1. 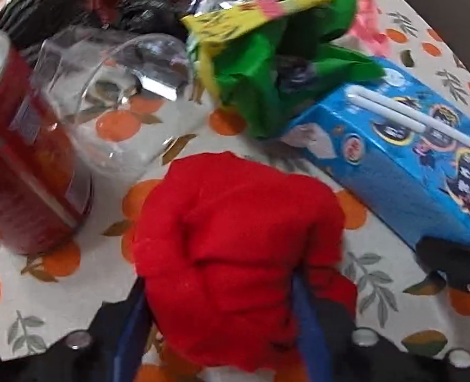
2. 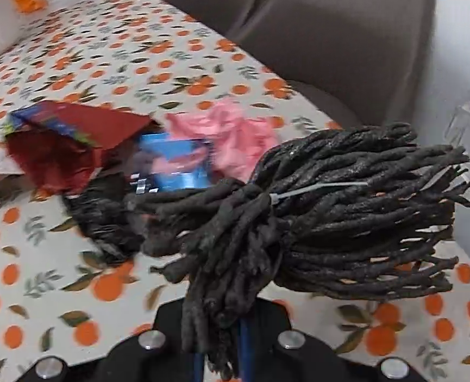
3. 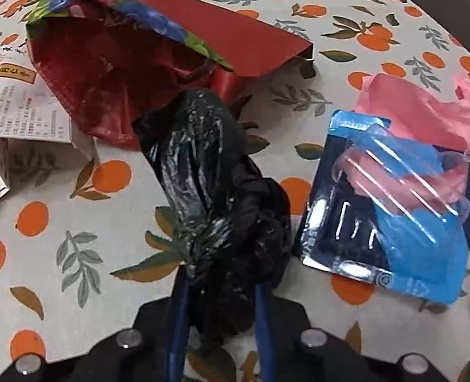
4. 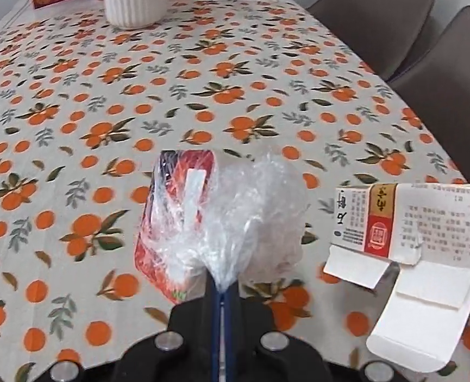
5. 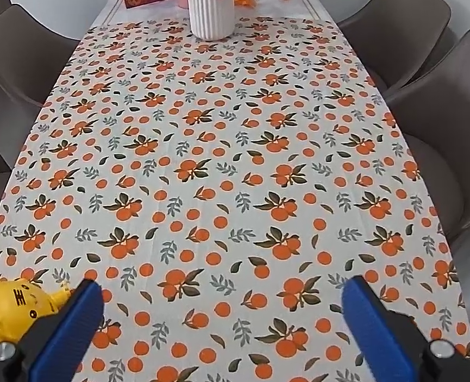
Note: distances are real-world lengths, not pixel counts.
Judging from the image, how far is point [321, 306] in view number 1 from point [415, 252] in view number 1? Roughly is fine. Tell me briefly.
9cm

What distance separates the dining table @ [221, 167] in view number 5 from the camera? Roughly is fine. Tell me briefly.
Around 57cm.

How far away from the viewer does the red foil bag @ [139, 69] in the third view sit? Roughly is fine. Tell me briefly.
I'd estimate 16cm.

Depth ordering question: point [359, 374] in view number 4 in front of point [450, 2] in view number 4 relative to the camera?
yes

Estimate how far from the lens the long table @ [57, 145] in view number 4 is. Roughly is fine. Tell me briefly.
34cm.

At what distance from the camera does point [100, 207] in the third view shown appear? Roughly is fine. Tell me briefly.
Approximately 16cm.

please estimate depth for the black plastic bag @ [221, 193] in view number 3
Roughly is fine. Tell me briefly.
Estimated at 10cm.

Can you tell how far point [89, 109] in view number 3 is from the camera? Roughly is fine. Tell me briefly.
Roughly 16cm.

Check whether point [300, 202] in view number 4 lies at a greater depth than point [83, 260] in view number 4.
no

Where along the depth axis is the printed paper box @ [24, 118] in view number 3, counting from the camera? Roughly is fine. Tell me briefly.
Estimated at 14cm.

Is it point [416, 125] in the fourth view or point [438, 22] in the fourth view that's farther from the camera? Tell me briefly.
Point [438, 22] in the fourth view, by depth.

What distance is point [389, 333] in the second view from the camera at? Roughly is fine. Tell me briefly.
It's 22cm away.

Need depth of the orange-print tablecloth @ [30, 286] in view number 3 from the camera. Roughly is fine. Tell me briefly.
Around 13cm.

